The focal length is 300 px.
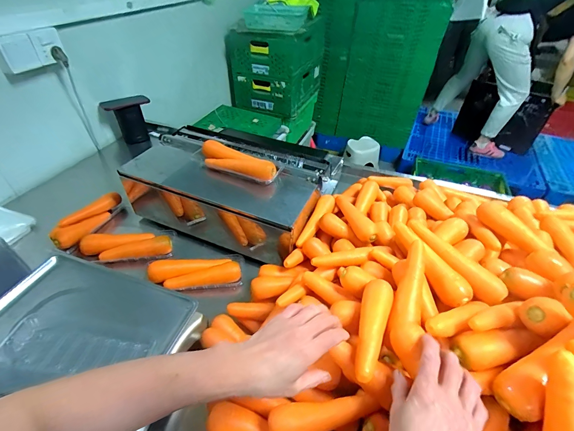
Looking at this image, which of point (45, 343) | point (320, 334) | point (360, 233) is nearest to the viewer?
point (320, 334)

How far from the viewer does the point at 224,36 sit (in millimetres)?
1649

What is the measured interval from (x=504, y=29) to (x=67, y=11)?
260.9 centimetres

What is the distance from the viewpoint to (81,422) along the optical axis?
0.30m

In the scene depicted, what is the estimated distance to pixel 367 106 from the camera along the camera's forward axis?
258.3cm

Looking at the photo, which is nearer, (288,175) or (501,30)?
(288,175)

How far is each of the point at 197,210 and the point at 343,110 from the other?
2190 millimetres

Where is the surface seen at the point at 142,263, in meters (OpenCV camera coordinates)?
(-0.358, 0.119, 0.740)

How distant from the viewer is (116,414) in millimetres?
301

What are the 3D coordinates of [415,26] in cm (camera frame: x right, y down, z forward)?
(90.5, -132.6, 210.1)

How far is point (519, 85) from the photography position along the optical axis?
219.5 centimetres

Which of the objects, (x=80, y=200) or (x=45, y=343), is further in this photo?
(x=80, y=200)

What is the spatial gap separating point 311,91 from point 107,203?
193.6 centimetres

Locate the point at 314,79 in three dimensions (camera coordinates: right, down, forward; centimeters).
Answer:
(20.5, -103.7, 227.3)

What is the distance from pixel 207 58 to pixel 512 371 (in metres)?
1.71

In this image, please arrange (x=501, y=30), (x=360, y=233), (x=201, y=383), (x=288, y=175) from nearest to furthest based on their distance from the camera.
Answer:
(x=201, y=383), (x=360, y=233), (x=288, y=175), (x=501, y=30)

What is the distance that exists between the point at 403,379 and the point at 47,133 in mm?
1056

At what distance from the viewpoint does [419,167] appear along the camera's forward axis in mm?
2390

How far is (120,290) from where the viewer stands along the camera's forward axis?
0.57 metres

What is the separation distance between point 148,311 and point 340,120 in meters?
2.51

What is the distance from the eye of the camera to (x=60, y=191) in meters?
0.95

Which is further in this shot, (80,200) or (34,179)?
(80,200)

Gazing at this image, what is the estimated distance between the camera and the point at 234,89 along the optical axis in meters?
1.92
